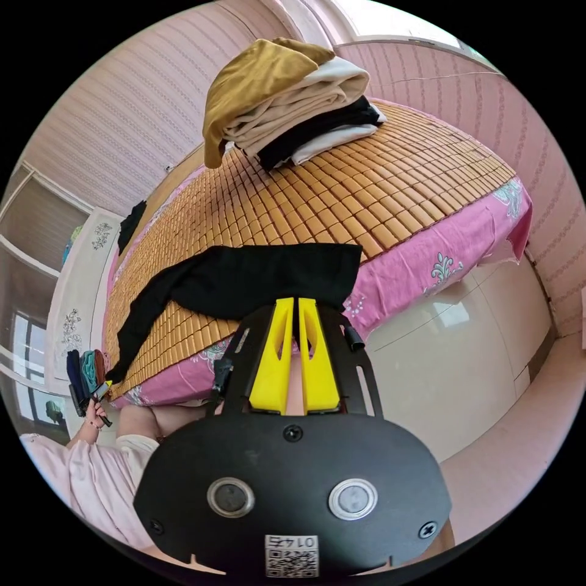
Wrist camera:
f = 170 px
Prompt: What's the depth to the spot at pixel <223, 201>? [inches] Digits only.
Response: 14.4

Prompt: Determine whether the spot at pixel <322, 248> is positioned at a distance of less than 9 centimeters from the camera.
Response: nope

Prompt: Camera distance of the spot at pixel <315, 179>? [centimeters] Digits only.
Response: 26.1

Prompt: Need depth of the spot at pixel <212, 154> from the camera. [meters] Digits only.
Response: 0.211

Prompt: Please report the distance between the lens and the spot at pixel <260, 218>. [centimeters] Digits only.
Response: 28.3

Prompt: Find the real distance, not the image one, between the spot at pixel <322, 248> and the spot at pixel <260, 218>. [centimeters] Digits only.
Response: 14.3

